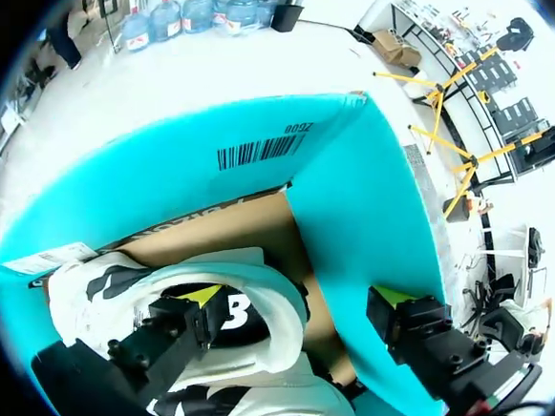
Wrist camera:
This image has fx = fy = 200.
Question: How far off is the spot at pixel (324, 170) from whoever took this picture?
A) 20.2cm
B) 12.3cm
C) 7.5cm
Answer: B)

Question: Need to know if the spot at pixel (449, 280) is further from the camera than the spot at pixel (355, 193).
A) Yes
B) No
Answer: A)

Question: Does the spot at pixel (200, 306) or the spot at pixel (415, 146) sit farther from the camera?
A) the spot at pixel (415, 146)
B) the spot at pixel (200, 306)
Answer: A)

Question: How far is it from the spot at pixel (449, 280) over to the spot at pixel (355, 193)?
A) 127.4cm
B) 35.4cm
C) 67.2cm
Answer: B)

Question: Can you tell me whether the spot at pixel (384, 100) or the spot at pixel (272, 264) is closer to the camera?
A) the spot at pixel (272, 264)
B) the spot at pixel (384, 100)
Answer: A)

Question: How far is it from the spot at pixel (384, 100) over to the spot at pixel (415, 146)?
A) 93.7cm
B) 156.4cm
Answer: B)

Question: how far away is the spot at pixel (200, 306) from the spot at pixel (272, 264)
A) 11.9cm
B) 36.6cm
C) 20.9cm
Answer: A)

